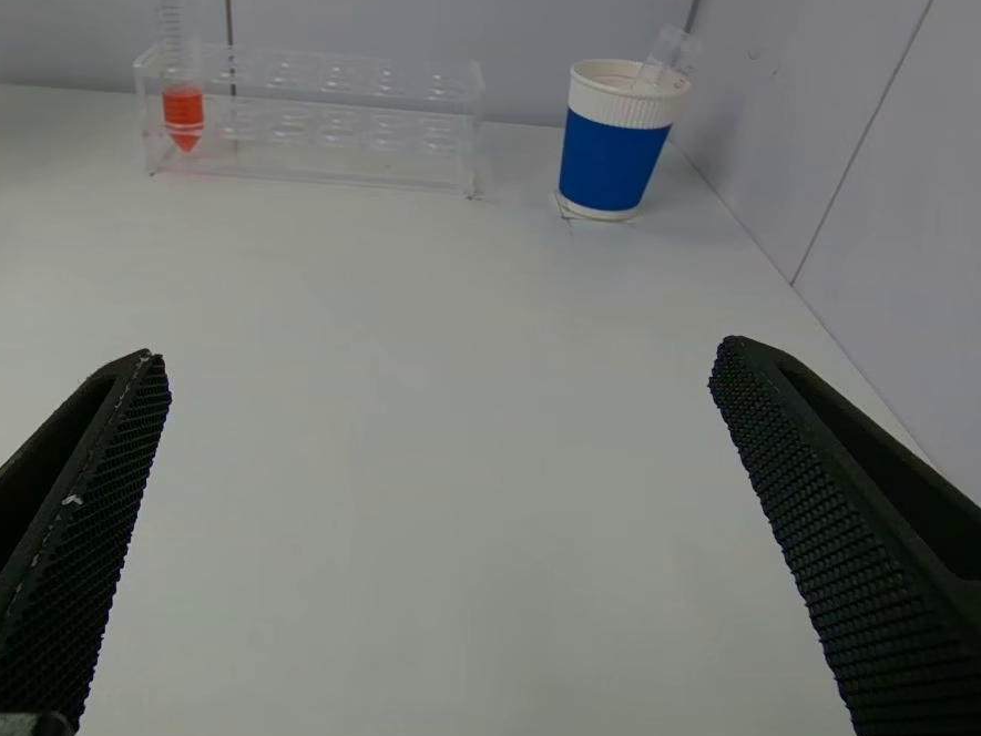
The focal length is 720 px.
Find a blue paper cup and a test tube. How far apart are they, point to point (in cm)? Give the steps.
Blue paper cup: at (617, 116), depth ≈ 45.6 cm
Test tube: at (184, 108), depth ≈ 50.1 cm
Difference in the image plane ≈ 28.8 cm
Depth difference = 50.1 - 45.6 = 4.5 cm
Straight-line distance = √(difference in the image plane² + depth difference²) = √(28.8² + 4.5²) = 29.1 cm
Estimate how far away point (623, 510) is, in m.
0.293
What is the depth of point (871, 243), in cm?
38.2
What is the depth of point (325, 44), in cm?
63.6
